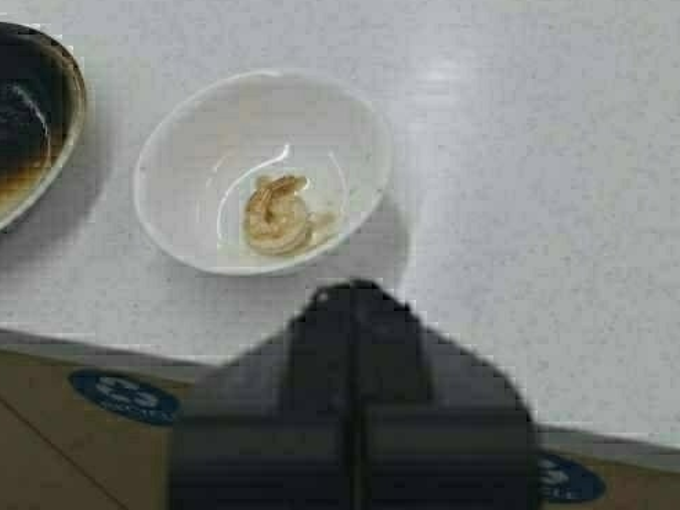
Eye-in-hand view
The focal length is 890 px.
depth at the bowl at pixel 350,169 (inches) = 19.6
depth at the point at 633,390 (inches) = 16.8
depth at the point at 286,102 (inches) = 20.1
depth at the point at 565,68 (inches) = 21.0
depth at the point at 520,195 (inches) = 19.4
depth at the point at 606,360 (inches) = 17.2
